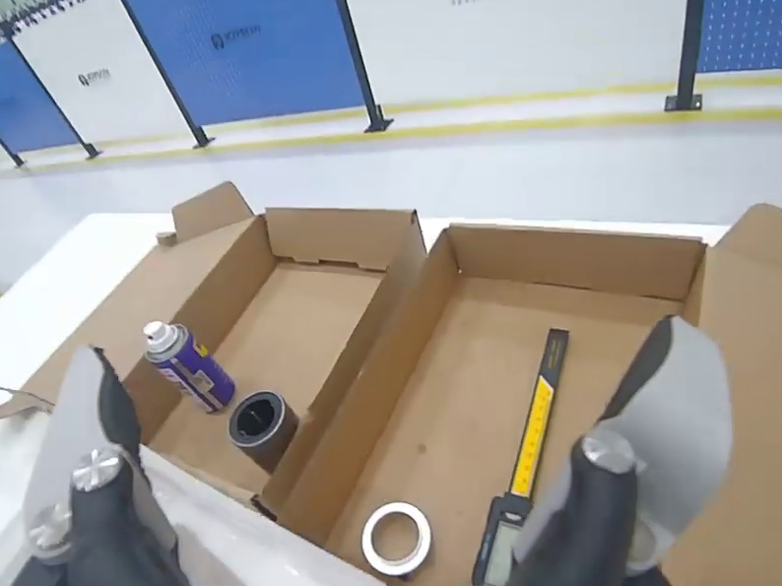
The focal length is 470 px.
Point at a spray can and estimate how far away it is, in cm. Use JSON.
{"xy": [172, 352], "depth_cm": 41.6}
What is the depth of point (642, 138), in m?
1.805
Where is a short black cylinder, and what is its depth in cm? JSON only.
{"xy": [264, 423], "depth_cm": 38.7}
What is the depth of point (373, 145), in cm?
248.0
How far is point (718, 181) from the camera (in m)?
1.528
